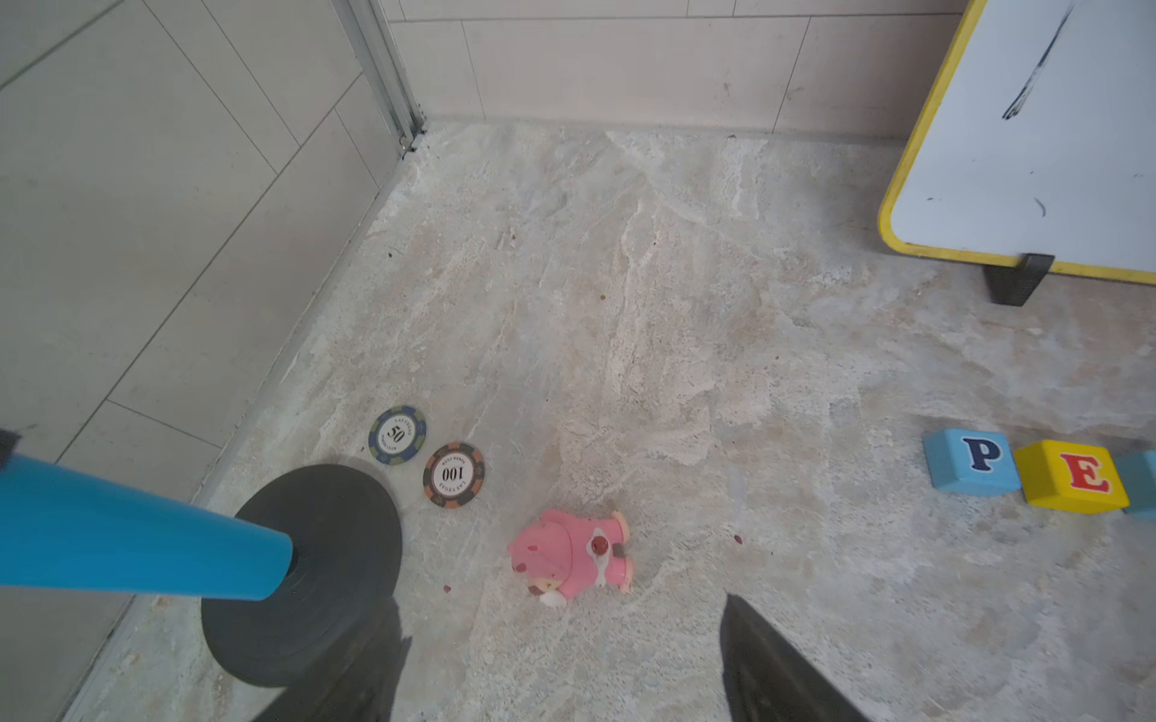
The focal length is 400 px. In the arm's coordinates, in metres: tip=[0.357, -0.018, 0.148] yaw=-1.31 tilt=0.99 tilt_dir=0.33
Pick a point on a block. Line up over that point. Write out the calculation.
Block: at (969, 457)
Spot straight below the gripper: (588, 619)
Gap right in the image ≈ 0.201 m
Gap up in the image ≈ 0.068 m
Image right, in the arm's axes = (cos(yaw), sin(yaw)) = (cos(-1.31), sin(-1.31)) = (0.258, -0.966)
Image up, in the arm's axes = (-sin(yaw), cos(yaw)) = (0.966, 0.258)
Move = gap right · image right + gap up · image up = 0.201 · (0.258, -0.966) + 0.068 · (0.966, 0.258) = (0.118, -0.177) m
Target = tip + move = (0.357, -0.018) + (0.118, -0.177) = (0.475, -0.195) m
Length of the move = √(0.118² + (-0.177)²) = 0.213 m
Lined up to begin with (within 0.02 m)? 0.213 ≥ 0.02, so no
